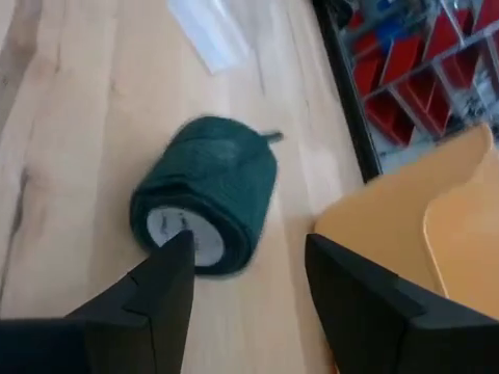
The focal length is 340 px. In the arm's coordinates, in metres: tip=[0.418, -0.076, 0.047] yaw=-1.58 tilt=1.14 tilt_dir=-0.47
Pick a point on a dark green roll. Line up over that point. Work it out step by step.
Dark green roll: at (201, 212)
Spot straight below the gripper: (158, 282)
Gap right in the image ≈ -0.011 m (measured parallel to the ground, though from here the point appears right of the landing spot)
Gap up in the image ≈ 0.014 m
Image right, in the arm's axes = (cos(yaw), sin(yaw)) = (cos(-1.58), sin(-1.58)) = (-0.009, -1.000)
Image up, in the arm's axes = (-sin(yaw), cos(yaw)) = (1.000, -0.009)
Move = gap right · image right + gap up · image up = -0.011 · (-0.009, -1.000) + 0.014 · (1.000, -0.009) = (0.014, 0.011) m
Target = tip + move = (0.418, -0.076) + (0.014, 0.011) = (0.432, -0.065) m
Length of the move = √(0.014² + 0.011²) = 0.018 m
Lined up before the move (within 0.02 m)? 0.018 < 0.02, so yes
